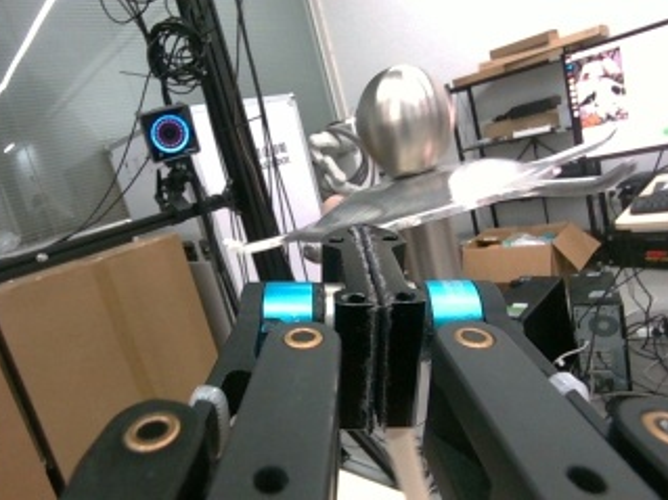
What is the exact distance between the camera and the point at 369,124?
14.4cm

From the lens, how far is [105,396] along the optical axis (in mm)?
1751

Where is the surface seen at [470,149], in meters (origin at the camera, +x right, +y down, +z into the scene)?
(0.946, -0.702, 3.209)

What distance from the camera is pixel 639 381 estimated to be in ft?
5.383

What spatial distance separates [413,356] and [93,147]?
2.976 metres

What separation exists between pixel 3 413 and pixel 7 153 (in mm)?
1452

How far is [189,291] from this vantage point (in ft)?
6.768

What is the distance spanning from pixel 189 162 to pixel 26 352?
1003mm

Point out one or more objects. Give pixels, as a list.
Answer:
- pale utensil handle (409, 463)

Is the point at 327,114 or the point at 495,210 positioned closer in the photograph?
the point at 495,210

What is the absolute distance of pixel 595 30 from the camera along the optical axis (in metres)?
2.490

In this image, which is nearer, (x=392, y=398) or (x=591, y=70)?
(x=392, y=398)

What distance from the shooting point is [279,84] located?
129.26 inches

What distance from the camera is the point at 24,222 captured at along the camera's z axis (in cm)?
234.8

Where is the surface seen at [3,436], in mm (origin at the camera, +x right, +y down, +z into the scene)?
(-1157, 653, 1524)

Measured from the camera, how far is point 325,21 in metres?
3.736

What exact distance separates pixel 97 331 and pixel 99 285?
0.597 ft

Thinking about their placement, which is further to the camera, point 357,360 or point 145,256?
point 145,256
